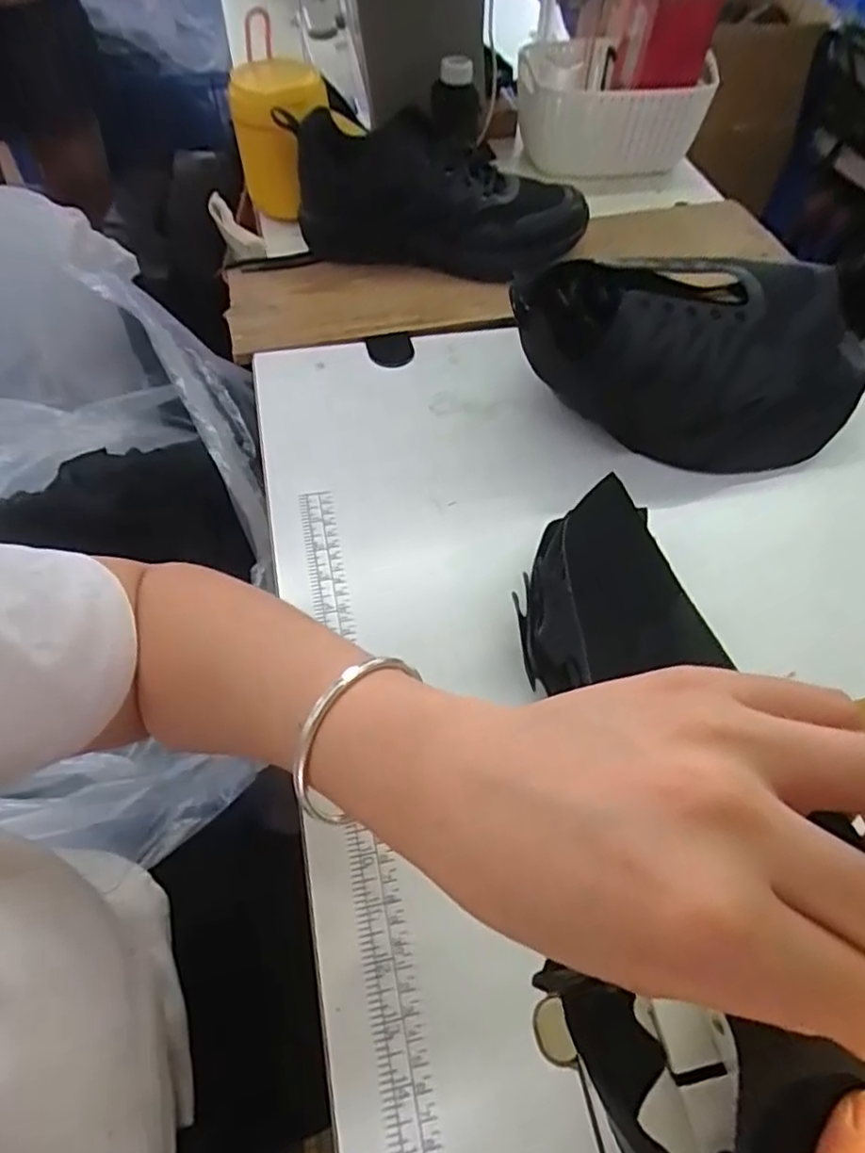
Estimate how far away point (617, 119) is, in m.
0.723
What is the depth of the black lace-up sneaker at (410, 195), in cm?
63.7
